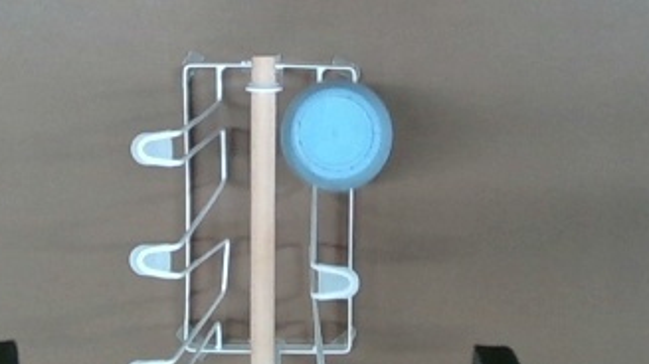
How much is the width of the light-blue cup, in centimetres? Say it as you would aloud. six centimetres
What's the distance to the light-blue cup from the camera position, in centimetres? Say it as you would aloud. forty-four centimetres
